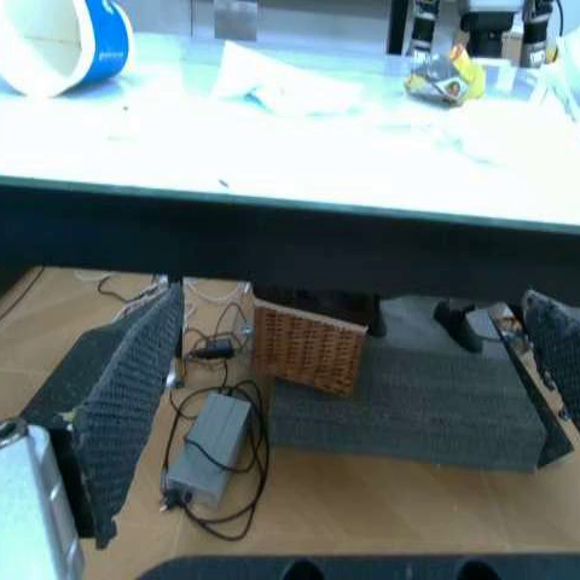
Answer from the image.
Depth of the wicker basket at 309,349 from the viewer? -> 1051 mm.
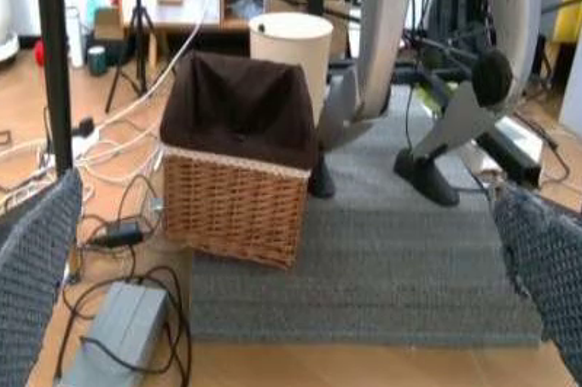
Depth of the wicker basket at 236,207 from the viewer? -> 979 mm.
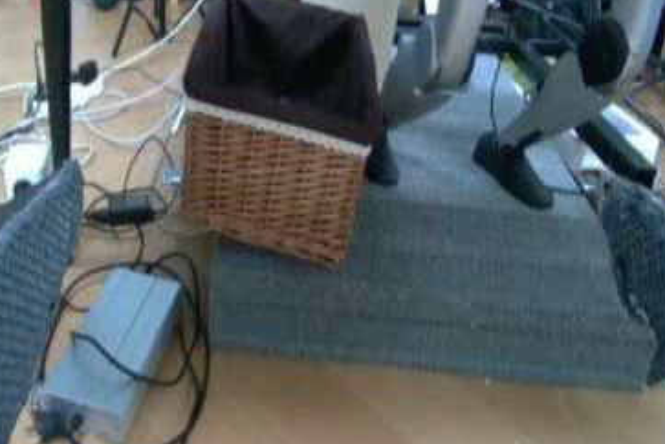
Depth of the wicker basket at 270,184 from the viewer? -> 979 mm.
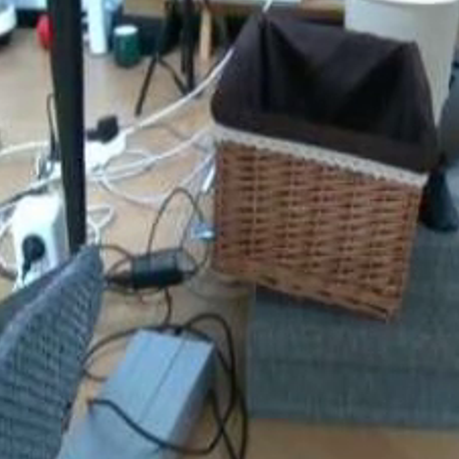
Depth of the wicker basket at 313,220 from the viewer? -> 946 mm.
